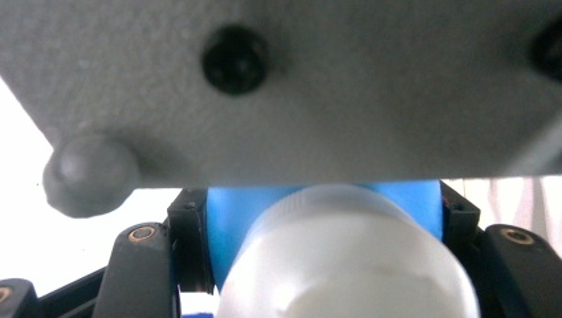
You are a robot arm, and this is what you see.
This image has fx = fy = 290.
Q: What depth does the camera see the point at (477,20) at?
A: The range from the camera to the point at (477,20) is 3.6 cm.
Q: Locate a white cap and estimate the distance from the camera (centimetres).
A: (345,259), 4.8 cm
